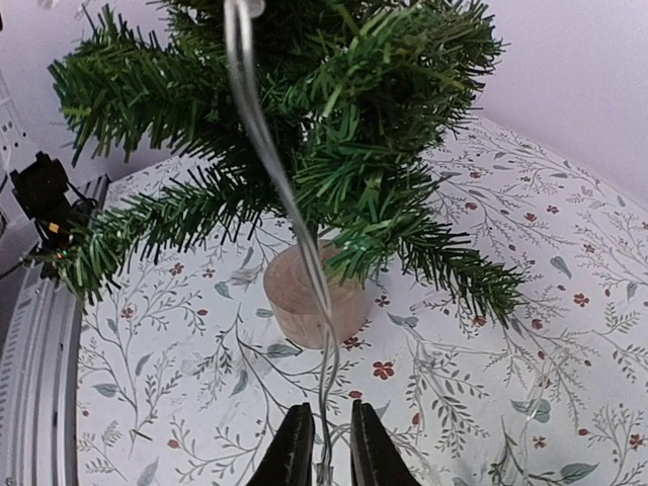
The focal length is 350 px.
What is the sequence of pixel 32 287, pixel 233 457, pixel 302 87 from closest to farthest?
pixel 302 87
pixel 233 457
pixel 32 287

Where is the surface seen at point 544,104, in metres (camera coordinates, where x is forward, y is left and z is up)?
(0.464, -0.364, 0.226)

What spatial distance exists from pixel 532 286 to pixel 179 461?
337 mm

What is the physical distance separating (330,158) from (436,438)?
20.3 centimetres

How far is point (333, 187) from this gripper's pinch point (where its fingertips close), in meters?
0.069

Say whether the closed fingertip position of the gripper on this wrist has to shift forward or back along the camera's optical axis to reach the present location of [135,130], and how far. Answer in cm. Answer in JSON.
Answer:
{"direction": "forward", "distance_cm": 2.3}

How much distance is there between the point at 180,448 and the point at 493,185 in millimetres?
449

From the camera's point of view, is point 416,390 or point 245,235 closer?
point 416,390

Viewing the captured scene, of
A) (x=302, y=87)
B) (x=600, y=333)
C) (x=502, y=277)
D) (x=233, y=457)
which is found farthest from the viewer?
(x=600, y=333)

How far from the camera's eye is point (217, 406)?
242mm

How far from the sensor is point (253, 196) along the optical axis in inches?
7.22

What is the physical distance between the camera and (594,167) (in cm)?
41.7

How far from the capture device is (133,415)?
0.776ft

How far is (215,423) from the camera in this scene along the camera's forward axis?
0.230m

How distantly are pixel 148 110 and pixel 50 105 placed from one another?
2.121 feet

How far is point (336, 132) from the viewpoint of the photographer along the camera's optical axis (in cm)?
9.3

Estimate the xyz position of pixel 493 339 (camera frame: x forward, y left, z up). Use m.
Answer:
(0.252, -0.138, -0.081)

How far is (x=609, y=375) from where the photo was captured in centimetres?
20.0

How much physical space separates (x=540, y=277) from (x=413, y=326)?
0.139 m

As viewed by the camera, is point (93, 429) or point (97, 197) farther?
point (97, 197)

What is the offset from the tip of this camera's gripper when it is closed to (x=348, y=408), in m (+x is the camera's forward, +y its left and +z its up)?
(0.136, -0.016, -0.069)

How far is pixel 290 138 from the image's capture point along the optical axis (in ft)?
0.513

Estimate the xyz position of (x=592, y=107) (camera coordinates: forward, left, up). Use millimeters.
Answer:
(379, -398, 198)

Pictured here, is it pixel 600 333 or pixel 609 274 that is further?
pixel 609 274

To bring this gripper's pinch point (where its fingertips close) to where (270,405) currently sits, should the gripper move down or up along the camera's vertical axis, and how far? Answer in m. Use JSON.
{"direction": "down", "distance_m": 0.072}

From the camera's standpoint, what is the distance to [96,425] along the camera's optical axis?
0.227 metres

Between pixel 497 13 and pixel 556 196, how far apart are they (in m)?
0.345
